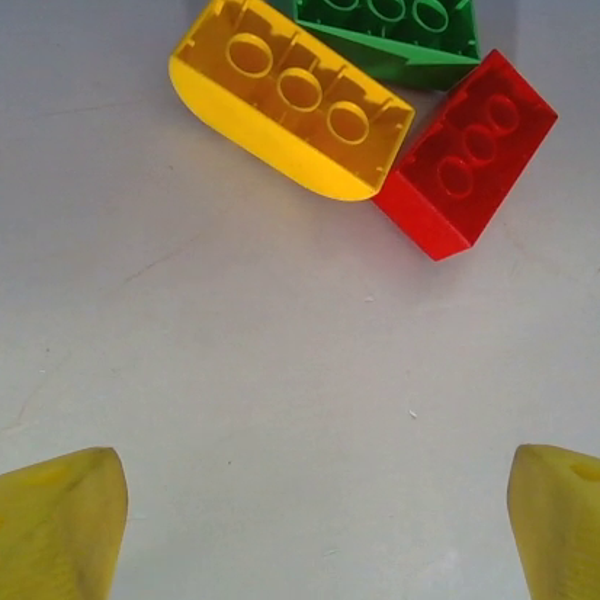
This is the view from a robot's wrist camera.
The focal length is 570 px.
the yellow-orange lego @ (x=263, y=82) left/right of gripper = left
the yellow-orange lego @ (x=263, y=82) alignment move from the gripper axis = left by 14 millimetres, up by 50 millimetres
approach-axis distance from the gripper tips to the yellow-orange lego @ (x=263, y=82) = 87 millimetres
